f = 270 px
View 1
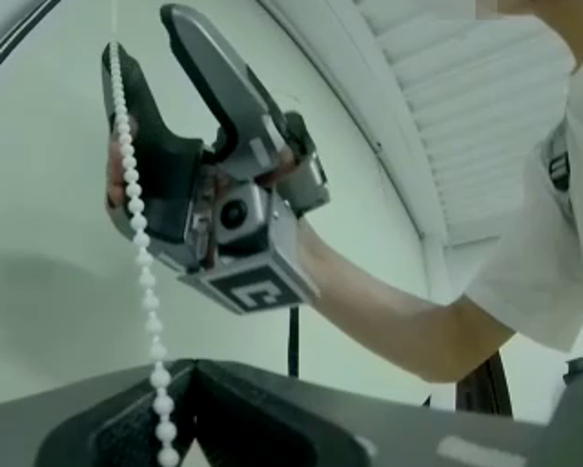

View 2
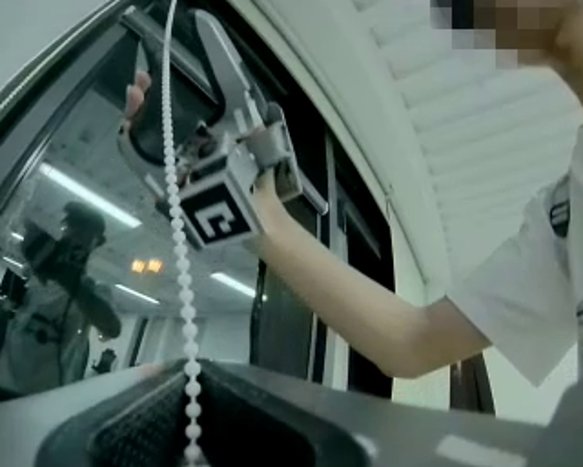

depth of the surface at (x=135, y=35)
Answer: Maybe 411 mm.
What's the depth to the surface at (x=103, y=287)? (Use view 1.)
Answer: About 234 mm from the camera.
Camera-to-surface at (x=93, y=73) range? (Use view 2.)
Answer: Depth: 311 mm.
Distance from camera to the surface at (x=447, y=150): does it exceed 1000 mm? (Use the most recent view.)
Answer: yes
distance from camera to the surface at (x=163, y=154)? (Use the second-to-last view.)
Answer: Maybe 164 mm.
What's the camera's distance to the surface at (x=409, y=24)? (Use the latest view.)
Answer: About 1234 mm.
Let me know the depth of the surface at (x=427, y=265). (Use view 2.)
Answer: Somewhere near 2839 mm.
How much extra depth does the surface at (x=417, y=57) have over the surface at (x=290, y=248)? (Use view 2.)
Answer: 1118 mm behind.
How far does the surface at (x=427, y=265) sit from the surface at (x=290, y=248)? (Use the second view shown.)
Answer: Best guess: 2938 mm.
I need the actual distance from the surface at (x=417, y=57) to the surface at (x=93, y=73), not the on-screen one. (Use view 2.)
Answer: About 1624 mm, straight-line.
